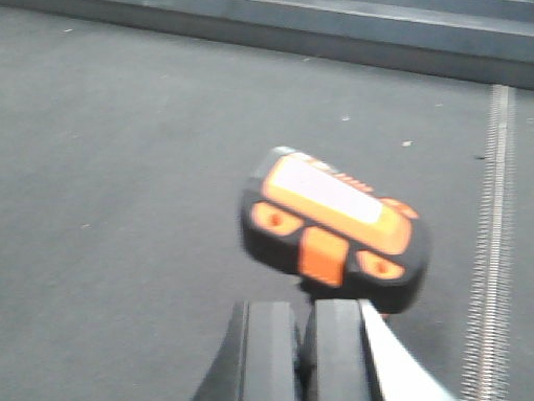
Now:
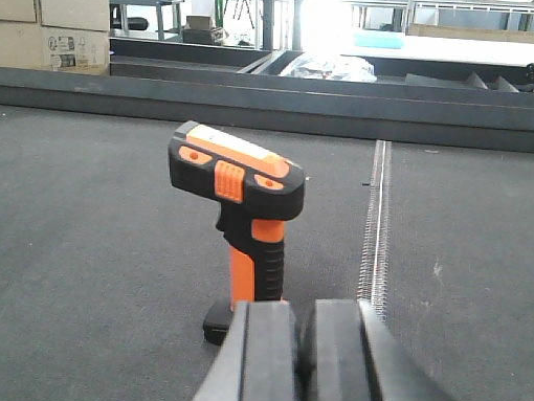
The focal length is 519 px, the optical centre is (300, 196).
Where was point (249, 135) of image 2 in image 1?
[338, 71]
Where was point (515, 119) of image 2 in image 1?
out of view
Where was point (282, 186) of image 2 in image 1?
[398, 271]
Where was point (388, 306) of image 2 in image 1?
[511, 366]
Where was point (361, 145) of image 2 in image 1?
[475, 91]
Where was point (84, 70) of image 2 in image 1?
out of view
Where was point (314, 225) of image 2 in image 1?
hidden
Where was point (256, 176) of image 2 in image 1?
[362, 254]
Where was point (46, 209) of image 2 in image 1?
[106, 174]
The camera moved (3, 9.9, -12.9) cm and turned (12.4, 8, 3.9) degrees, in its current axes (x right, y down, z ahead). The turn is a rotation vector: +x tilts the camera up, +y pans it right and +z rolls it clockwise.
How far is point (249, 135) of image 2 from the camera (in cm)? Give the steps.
Same point in image 1: (338, 71)
Lens distortion: small
Without the rotation = (338, 71) rotated by (-12.4, -8, -3.9) degrees = (261, 186)
Parallax in y = 186 - 135 = 51 px
Pixels from centre = 186 - 196 = -10 px
Depth = (focal length * move down - pixels from centre * move ahead) / parallax = (519 * 9.9 - (-10) * (-12.9)) / 51 = (5138.1 - 129) / 51 = 5009.1 / 51 = 98.2 cm
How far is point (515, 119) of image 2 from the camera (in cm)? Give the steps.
Same point in image 1: out of view, so can't triangulate
Estimated depth ~ 91.3 cm
